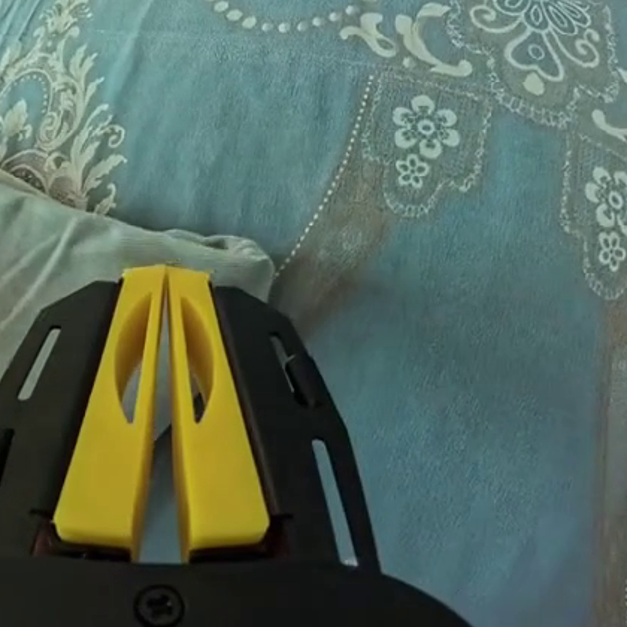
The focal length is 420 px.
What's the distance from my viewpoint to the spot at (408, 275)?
That's 237 millimeters.
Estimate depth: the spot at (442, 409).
Somewhere near 226 millimeters.
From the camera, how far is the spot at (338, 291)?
It's 242 millimeters away.
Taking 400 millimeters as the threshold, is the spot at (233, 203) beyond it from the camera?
no
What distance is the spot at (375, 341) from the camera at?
Maybe 236 millimeters.
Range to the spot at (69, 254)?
The depth is 248 millimeters.
